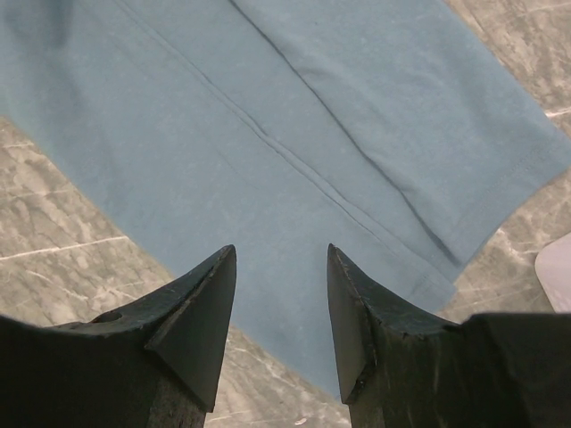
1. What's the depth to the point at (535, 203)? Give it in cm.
26.2 cm
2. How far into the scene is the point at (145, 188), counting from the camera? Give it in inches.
9.7 in
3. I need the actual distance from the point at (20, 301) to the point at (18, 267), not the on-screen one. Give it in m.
0.025 m
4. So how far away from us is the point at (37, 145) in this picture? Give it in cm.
24.3 cm
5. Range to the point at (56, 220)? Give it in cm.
24.7 cm
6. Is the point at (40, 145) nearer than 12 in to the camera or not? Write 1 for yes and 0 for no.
1
